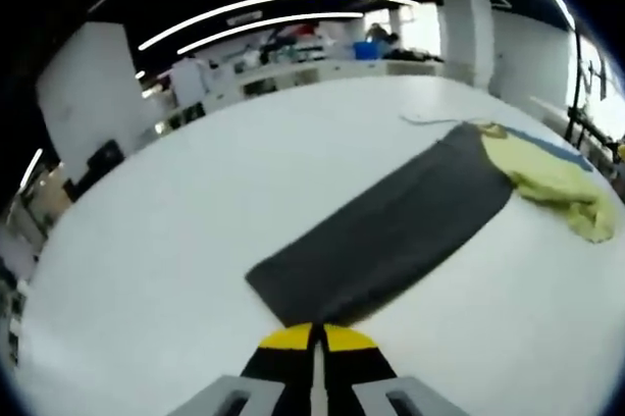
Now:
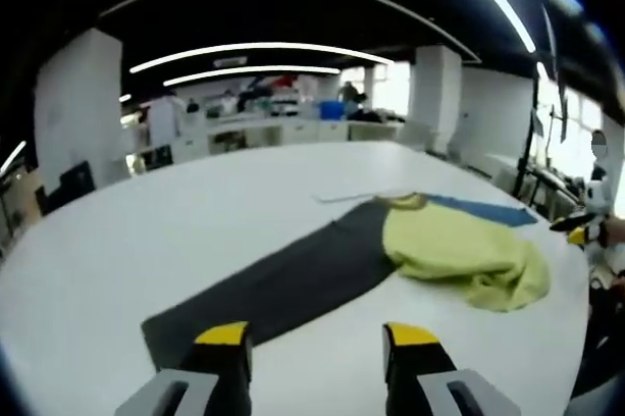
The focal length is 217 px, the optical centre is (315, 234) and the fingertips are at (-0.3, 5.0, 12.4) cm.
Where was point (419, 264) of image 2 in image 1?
[534, 185]
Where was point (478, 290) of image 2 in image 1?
[577, 217]
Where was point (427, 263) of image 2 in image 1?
[541, 184]
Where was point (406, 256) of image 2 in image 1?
[522, 176]
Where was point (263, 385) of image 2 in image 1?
[422, 322]
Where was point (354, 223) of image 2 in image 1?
[458, 145]
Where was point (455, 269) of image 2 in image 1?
[563, 193]
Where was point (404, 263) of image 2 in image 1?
[519, 184]
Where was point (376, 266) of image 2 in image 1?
[500, 185]
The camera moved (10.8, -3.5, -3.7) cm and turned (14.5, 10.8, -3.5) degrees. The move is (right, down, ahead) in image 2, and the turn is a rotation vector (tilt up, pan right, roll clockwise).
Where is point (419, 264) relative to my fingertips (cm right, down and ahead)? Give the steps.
In image 1: (534, 185)
Lens distortion: too large to triangulate
Depth by eye ~ 25.0 cm
Right of the camera ~ 13.1 cm
Down from the camera ~ 3.8 cm
From the fingertips = (right, down, depth) - fingertips = (13.1, 3.8, 25.0) - (-0.3, 5.0, 12.4) = (13.4, -1.2, 12.6) cm
Between the fingers? no
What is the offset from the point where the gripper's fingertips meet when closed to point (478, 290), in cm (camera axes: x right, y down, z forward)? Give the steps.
In image 1: (577, 217)
Lens distortion: too large to triangulate
Depth by eye ~ 21.4 cm
Right of the camera ~ 20.9 cm
Down from the camera ~ 7.2 cm
From the fingertips = (right, down, depth) - fingertips = (20.9, 7.2, 21.4) - (-0.3, 5.0, 12.4) = (21.2, 2.2, 9.0) cm
Between the fingers? no
